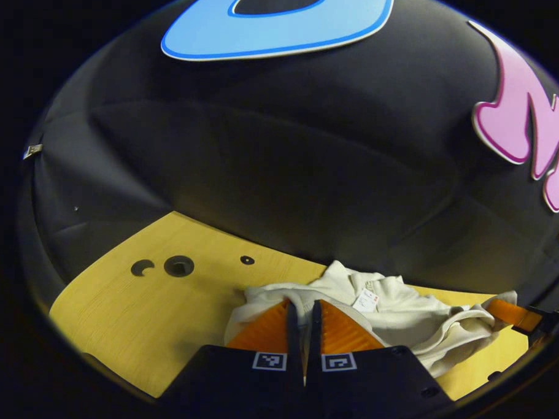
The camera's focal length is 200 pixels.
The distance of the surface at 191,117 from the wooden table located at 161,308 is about 28.9 cm.
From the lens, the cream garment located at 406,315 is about 21.6 cm away.
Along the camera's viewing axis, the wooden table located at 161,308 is 20.5 cm out.
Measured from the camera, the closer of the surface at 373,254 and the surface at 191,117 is the surface at 191,117.
